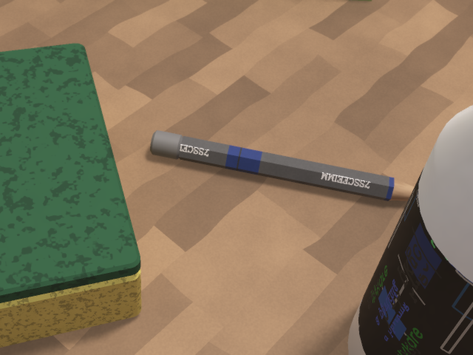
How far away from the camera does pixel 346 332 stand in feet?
0.74

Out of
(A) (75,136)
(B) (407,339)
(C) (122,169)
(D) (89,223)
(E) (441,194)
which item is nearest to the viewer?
(E) (441,194)

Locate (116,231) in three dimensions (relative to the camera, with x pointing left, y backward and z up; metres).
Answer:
(0.036, -0.203, -0.016)

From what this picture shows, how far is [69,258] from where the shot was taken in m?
0.20

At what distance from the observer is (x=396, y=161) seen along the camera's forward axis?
27.7 cm

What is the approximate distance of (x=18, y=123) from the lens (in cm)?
22.7

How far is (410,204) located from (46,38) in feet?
0.66

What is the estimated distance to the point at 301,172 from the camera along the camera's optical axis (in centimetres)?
25.8

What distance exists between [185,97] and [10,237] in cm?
11.4

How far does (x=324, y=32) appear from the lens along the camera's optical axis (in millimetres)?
328

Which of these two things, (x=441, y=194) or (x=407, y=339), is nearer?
(x=441, y=194)

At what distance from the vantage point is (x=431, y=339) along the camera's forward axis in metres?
0.17

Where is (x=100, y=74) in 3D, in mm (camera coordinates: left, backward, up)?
(59, -294, 45)

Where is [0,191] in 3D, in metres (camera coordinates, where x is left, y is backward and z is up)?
(0.073, -0.208, -0.004)

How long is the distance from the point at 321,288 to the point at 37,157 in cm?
10.5

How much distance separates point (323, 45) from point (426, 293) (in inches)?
7.18

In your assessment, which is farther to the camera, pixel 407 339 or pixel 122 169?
pixel 122 169

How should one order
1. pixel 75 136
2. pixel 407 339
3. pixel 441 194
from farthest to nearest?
pixel 75 136 → pixel 407 339 → pixel 441 194

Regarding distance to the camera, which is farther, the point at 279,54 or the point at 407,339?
the point at 279,54

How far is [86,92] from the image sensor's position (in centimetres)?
23.9

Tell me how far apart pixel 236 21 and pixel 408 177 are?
0.12m

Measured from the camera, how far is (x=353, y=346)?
214mm

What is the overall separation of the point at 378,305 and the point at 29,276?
98mm
